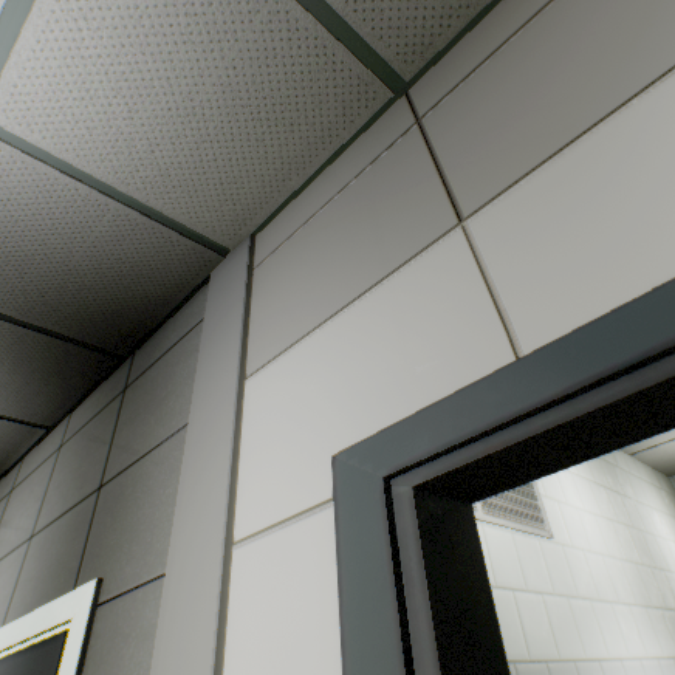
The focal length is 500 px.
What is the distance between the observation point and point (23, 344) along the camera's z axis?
2.57m

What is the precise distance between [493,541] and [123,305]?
79.4 inches

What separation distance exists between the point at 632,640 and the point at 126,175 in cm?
339

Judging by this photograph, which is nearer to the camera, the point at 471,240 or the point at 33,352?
the point at 471,240

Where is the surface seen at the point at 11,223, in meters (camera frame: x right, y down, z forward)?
(-1.26, -0.45, 1.94)

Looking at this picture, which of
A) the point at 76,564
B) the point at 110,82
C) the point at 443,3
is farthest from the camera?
the point at 76,564

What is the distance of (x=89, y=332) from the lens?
8.27 ft

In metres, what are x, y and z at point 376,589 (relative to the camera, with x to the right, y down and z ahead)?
(0.08, 0.45, 0.95)

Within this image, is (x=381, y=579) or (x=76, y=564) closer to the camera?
(x=381, y=579)

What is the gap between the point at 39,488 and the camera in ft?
9.99

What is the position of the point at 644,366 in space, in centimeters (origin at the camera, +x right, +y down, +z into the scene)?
(47, 4, 74)

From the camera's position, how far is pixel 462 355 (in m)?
1.02

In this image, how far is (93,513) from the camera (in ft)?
7.37

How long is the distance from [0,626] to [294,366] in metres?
2.22

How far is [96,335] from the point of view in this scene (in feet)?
8.35

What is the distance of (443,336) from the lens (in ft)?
3.52

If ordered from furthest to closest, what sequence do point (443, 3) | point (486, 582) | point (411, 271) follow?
point (443, 3) → point (411, 271) → point (486, 582)

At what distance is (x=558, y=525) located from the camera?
9.26 ft

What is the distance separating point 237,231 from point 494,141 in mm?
1178

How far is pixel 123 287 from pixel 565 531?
2.67m

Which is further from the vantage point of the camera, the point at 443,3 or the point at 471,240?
the point at 443,3

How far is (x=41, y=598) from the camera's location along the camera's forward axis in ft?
7.61

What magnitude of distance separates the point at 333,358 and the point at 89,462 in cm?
179
